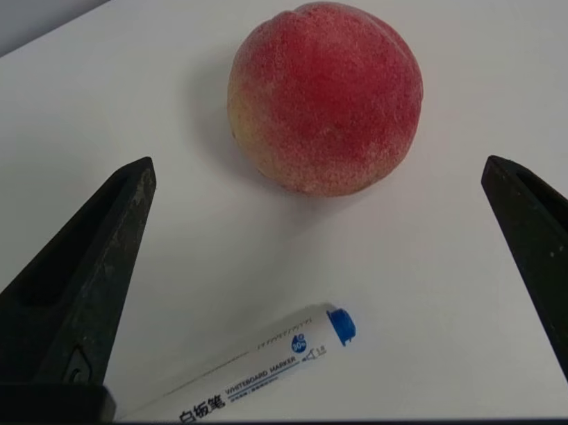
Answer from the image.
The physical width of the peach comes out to 73 mm.
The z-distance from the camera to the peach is 149 mm.
